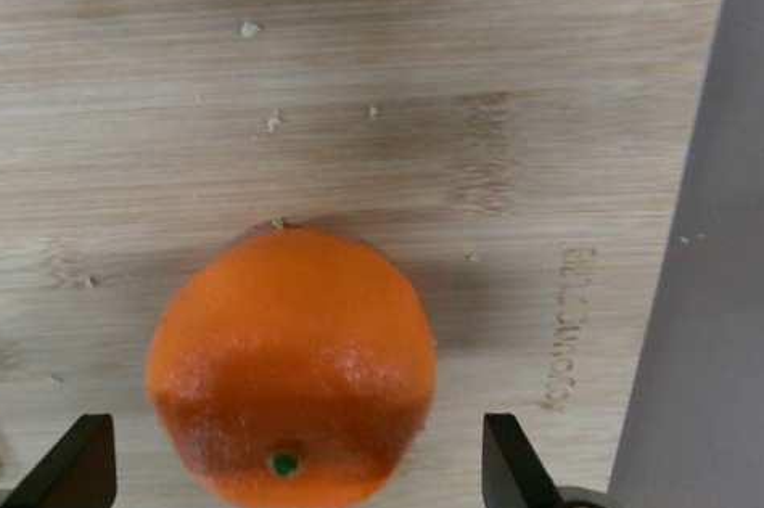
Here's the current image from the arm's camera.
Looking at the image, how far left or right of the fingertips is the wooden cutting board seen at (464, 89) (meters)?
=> About 0.042 m right.
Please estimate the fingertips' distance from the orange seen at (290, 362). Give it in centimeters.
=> approx 3.5 cm
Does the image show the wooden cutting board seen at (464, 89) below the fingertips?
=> No.
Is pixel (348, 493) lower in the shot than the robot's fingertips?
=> Yes.
